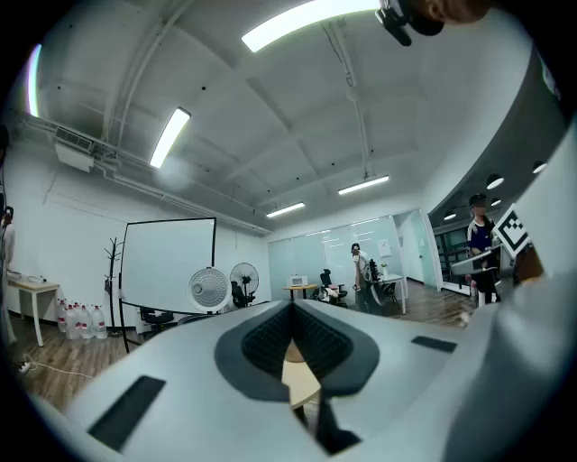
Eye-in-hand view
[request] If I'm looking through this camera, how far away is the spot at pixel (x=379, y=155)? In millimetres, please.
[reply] Its depth is about 2782 mm.
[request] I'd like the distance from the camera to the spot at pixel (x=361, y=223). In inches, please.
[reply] Depth: 146.8 in.
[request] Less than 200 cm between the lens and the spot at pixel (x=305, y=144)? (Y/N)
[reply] N
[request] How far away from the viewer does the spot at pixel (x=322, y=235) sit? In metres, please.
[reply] Maybe 4.270 m.
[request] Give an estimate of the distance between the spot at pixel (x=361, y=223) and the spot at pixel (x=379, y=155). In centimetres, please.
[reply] Around 192.3 cm, point to point.
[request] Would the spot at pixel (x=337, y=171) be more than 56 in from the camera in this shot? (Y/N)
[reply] Y
